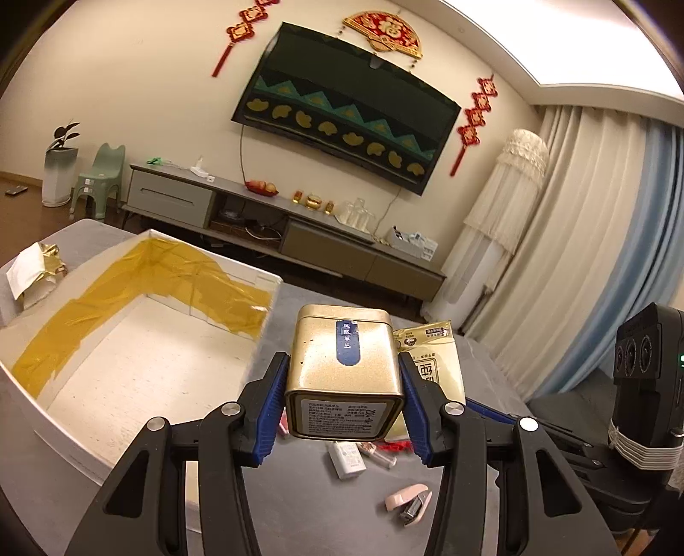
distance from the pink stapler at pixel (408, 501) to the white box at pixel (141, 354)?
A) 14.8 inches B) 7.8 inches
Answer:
A
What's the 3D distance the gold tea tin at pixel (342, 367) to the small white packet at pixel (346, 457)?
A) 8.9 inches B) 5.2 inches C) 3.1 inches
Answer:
A
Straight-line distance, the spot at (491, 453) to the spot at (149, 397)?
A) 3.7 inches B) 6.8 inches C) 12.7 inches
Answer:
C
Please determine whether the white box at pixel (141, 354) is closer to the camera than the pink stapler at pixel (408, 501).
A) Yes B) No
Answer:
B
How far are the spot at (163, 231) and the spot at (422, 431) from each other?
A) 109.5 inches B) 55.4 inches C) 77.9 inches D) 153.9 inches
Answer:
C
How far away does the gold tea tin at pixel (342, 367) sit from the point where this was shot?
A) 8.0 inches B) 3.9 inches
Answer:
B
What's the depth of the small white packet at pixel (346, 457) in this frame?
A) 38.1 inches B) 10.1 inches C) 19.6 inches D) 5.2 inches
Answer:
B
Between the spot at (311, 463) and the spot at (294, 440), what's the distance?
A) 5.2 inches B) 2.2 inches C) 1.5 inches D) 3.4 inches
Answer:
C
